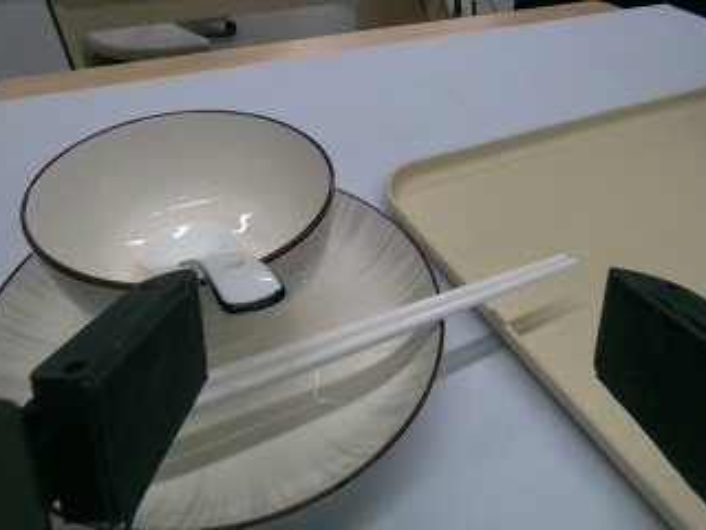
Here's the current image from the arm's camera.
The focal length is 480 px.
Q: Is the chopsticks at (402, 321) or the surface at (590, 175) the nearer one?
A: Looks like the chopsticks at (402, 321).
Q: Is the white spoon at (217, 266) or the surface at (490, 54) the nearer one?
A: Looks like the white spoon at (217, 266).
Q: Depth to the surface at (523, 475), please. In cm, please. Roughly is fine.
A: 18cm or so.
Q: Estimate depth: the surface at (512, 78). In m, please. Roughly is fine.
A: It's 0.44m away.
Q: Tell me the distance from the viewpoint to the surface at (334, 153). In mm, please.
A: The depth is 335mm.
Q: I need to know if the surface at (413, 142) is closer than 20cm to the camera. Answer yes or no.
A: no
